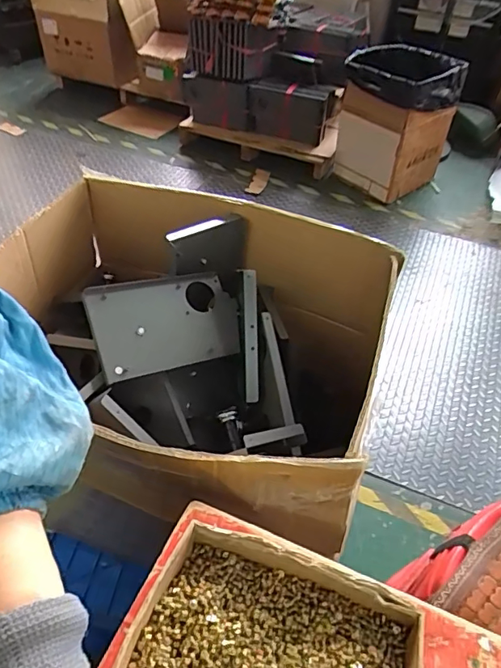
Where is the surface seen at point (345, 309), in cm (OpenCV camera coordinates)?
(16.9, -4.4, 89.8)

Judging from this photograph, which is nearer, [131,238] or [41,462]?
[41,462]

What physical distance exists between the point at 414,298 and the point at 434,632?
5.207 ft

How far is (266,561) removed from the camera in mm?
437

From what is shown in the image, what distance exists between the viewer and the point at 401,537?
1244 millimetres

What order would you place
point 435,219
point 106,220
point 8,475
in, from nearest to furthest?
point 8,475
point 106,220
point 435,219

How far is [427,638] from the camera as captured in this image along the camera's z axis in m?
0.423

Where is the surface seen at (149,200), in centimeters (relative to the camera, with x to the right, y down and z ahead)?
(-17.8, -23.3, 88.4)

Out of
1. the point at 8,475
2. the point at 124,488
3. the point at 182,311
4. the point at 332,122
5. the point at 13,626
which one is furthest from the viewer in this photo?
the point at 332,122

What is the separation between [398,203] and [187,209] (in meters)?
1.916

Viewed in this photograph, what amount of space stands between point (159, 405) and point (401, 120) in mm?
1967

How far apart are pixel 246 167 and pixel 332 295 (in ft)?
6.610

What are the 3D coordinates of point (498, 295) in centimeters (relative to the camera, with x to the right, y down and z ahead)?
(97.4, -15.1, 198.2)

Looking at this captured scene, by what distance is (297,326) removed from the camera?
37.87 inches

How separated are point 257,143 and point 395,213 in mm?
873

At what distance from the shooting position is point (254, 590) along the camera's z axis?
0.425 m

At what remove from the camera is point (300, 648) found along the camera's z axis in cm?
39.5

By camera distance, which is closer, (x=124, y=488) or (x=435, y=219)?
(x=124, y=488)

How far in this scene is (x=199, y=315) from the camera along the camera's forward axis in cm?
82.5

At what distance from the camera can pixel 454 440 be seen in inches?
57.62

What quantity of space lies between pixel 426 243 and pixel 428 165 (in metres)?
0.702

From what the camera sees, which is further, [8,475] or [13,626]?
[8,475]

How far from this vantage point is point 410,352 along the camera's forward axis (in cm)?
170.0
